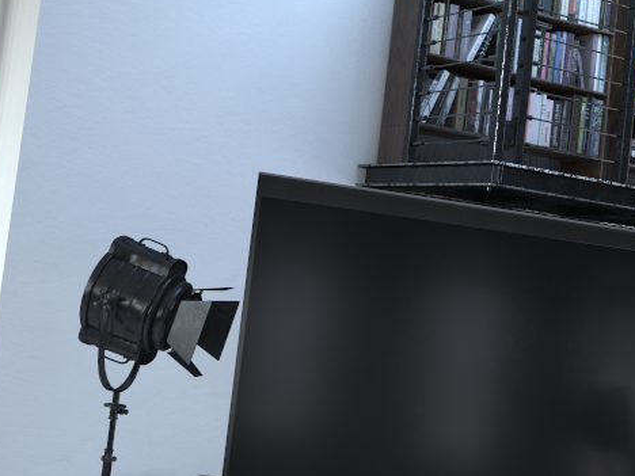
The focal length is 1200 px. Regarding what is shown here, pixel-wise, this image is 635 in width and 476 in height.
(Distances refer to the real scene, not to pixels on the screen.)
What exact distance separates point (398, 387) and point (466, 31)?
161cm

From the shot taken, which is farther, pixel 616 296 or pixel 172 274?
pixel 616 296

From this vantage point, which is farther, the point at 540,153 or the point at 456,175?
the point at 540,153

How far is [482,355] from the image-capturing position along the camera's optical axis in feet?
18.6

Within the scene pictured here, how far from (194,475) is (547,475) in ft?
6.32

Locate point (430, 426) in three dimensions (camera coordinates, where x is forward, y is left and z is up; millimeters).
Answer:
(5531, -520, -860)

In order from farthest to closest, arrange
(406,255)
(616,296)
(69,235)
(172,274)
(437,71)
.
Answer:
(616,296) > (406,255) > (437,71) > (69,235) > (172,274)

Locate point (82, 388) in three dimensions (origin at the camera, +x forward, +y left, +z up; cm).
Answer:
(460, 88, -56)

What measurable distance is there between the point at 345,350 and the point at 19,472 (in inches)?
58.8

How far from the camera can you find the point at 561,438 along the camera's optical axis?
591 centimetres

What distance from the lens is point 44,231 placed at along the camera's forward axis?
14.8 feet

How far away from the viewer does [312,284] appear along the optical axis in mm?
5203

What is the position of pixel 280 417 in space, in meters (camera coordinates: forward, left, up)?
(5.15, 0.16, -0.76)

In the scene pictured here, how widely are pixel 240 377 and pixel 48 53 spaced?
155 cm

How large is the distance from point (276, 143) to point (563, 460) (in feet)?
7.37

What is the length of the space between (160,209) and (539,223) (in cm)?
200

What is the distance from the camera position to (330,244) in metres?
5.24

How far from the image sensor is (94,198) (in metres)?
4.59

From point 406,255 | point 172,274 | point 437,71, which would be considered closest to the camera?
point 172,274

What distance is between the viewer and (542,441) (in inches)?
231

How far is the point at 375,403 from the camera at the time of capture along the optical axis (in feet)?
17.6

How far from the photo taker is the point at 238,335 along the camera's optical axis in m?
4.91

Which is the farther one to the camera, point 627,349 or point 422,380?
point 627,349
